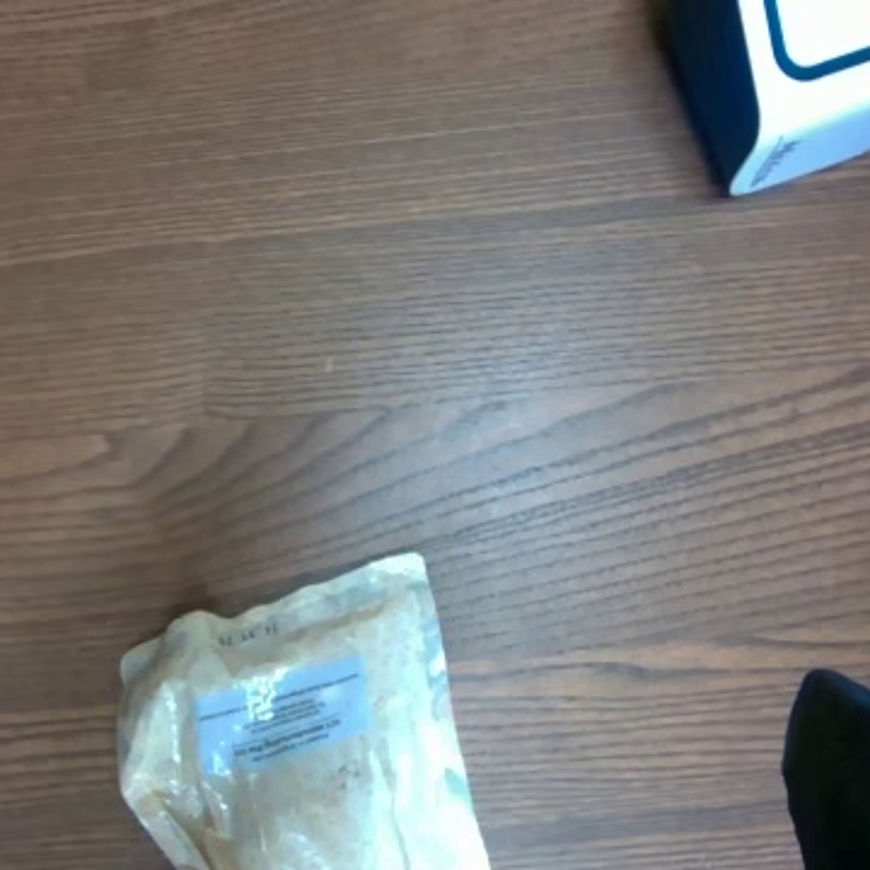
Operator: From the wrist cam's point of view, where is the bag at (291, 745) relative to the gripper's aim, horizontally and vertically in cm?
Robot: 2.9 cm left and 18.6 cm down.
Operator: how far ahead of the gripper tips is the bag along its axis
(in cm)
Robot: 16.6 cm.
